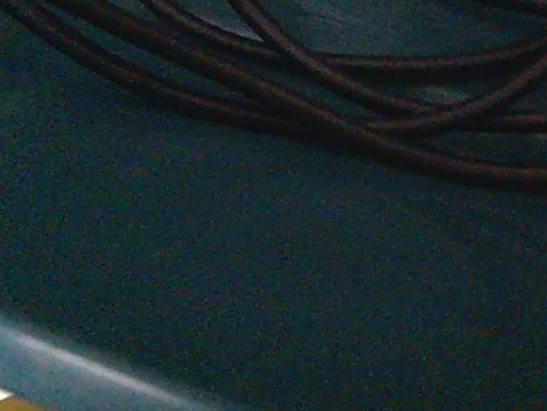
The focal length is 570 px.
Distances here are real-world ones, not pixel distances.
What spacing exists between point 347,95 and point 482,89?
2.0 centimetres

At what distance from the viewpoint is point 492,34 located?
78 mm

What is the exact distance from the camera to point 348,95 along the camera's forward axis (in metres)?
0.09

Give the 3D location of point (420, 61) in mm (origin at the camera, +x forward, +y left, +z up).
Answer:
(82, -22, 22)

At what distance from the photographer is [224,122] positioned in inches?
3.39

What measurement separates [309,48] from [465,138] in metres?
0.03

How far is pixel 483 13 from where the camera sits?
0.255ft

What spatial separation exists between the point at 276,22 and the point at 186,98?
0.02m

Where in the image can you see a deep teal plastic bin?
(298, 289)

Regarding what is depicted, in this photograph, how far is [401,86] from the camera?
86 millimetres

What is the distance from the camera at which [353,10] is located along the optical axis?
85mm

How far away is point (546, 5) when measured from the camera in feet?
0.24

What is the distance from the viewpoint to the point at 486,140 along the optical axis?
8.4cm

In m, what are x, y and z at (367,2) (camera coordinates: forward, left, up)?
(0.083, -0.014, 0.031)
